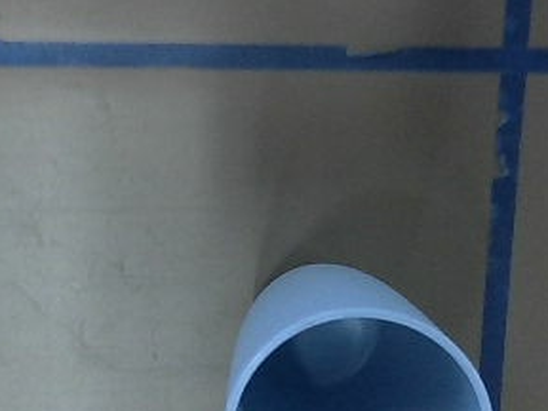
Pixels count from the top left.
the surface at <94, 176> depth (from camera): 349mm.
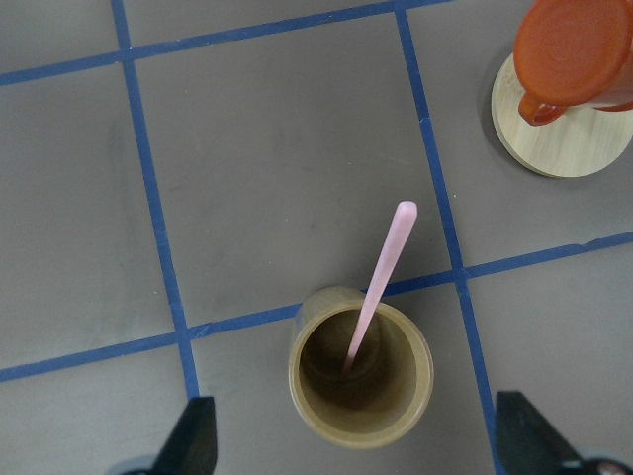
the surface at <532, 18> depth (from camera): 256mm.
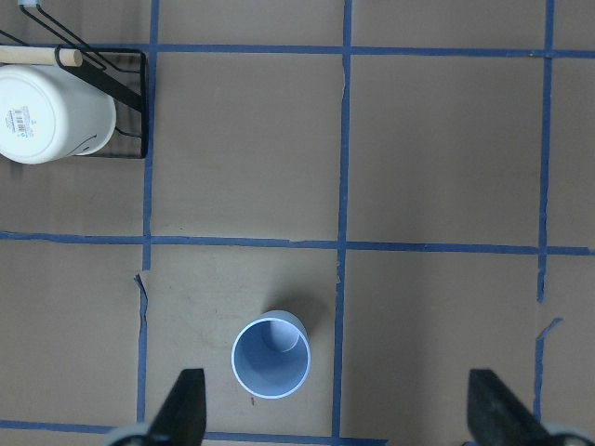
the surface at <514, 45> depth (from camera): 523mm.
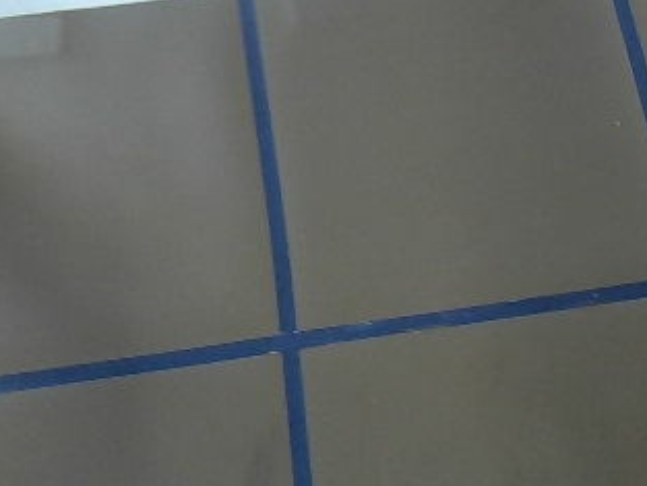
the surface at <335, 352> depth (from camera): 539mm.
